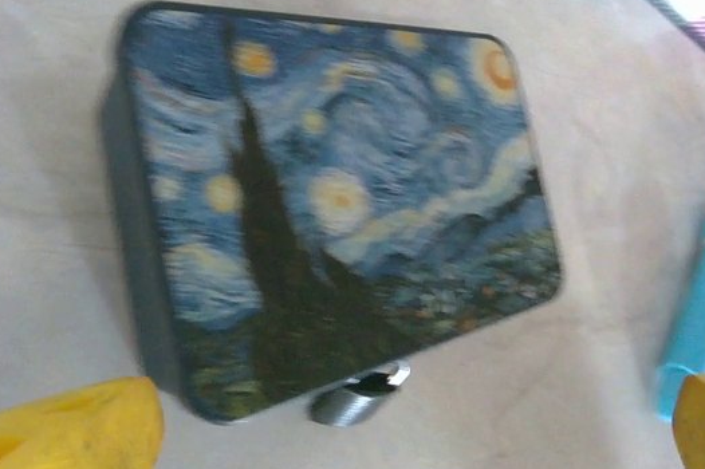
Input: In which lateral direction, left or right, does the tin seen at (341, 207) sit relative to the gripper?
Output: Hmm, left.
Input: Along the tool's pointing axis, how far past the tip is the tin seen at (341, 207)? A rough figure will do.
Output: Roughly 10 centimetres ahead of the tips.
